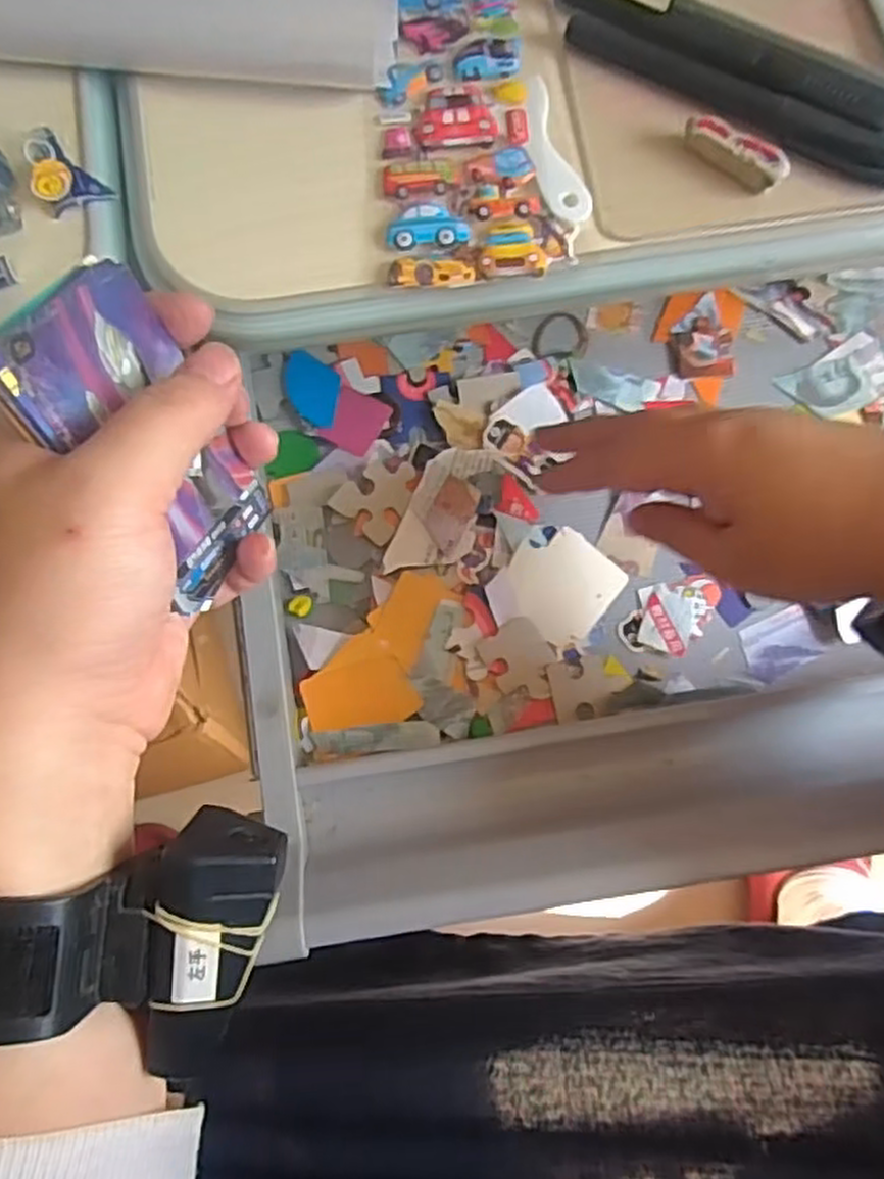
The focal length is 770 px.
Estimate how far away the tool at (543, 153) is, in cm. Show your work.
Opposite edges: (525, 86), (584, 228)
Real size parallel to the image plane ~ 5.7 cm
Apparent size = sqrt((584 - 525)**2 + (228 - 86)**2) = 154 px
Distance = focal length * real size / apparent size = 770 * 5.7 / 154 = 28.5 cm
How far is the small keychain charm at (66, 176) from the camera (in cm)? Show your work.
Opposite edges: (33, 130), (109, 201)
Real size parallel to the image plane ~ 3.8 cm
Apparent size = sqrt((109 - 33)**2 + (201 - 130)**2) = 104 px
Distance = focal length * real size / apparent size = 770 * 3.8 / 104 = 28.1 cm
